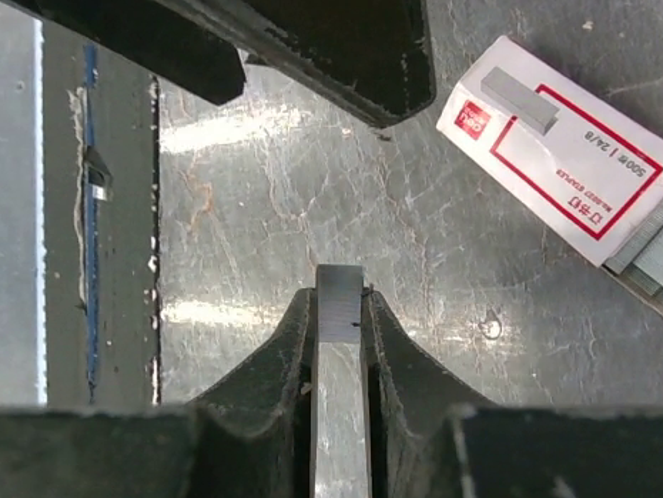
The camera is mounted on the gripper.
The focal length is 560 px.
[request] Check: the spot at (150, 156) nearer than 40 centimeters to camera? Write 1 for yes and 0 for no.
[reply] 1
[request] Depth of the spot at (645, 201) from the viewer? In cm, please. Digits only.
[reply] 15.3
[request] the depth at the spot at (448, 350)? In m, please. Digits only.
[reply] 0.203
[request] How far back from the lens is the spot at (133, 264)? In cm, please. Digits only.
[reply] 31.7
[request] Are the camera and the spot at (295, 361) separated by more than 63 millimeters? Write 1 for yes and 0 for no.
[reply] 1
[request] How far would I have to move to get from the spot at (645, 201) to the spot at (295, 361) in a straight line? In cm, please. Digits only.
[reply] 11.4
